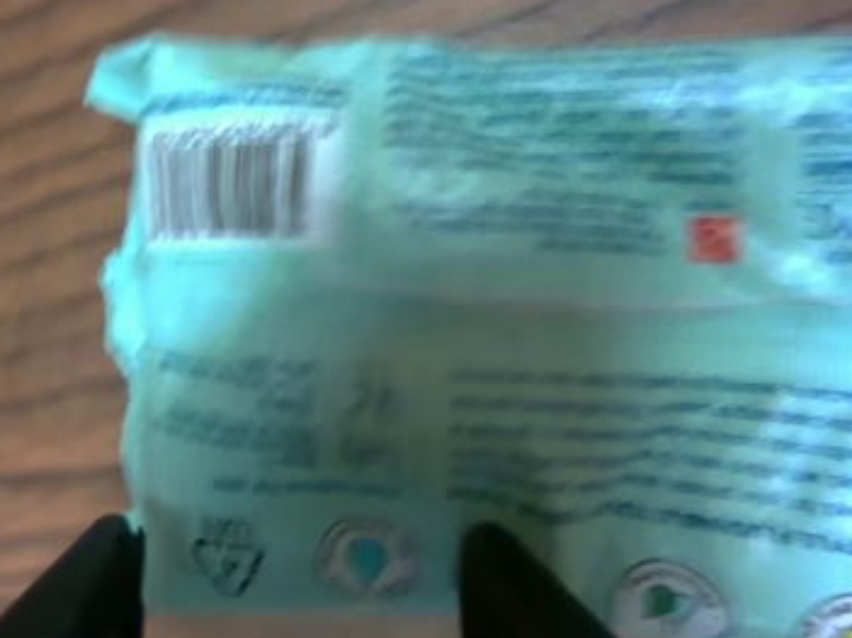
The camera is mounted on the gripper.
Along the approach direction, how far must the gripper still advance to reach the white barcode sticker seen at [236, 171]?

About 2.7 cm.

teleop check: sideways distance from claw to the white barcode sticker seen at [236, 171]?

Probably 1.1 cm to the left.

